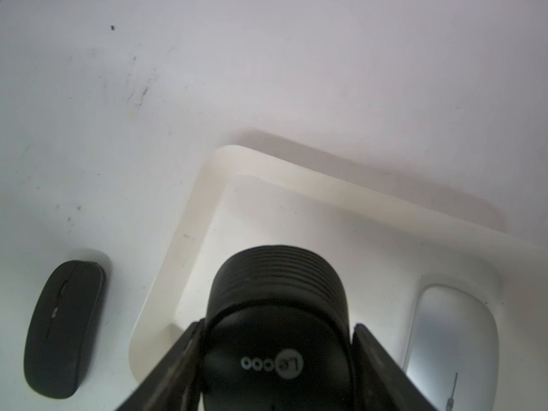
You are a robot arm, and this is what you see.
How far back from the lens is the surface at (x=405, y=101)? Round it. Answer in a sentence.
It's about 23 cm away.

How far is the black mouse seen at (x=62, y=336) from where the picture was taken? Round it. Tell me briefly.
Roughly 20 cm from the viewpoint.

camera to the silver mouse seen at (x=451, y=338) distance pls
Round it. Tell me briefly.
About 17 cm.

please estimate depth for the surface at (x=472, y=123)
Round it. Tell me briefly.
Estimated at 22 cm.

what is distance of the surface at (x=191, y=271) to the camera
Round it. Tell me briefly.
About 22 cm from the camera.

Does the surface at (x=516, y=106) fall at a range of less than 10 cm from the camera? Yes or no?
no

How far into the scene is the surface at (x=465, y=131), counting from the camera? Round it. Answer in a sentence.
The surface at (x=465, y=131) sits about 22 cm away.

Calculate the distance from the black mouse seen at (x=62, y=336) to the silver mouse seen at (x=451, y=338). Round it. Tell me briefly.
Looks like 32 cm.

